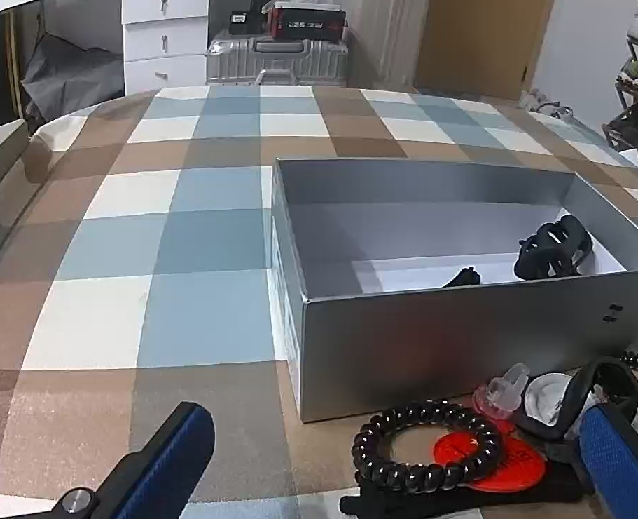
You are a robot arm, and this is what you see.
farther from viewpoint the white dresser located at (165, 23) vs the flat black clip located at (396, 515):
The white dresser
shallower of the checked cloth located at (186, 240) and the silver open box located at (466, 326):
The silver open box
the red disc located at (508, 466) z-depth:
12.8cm
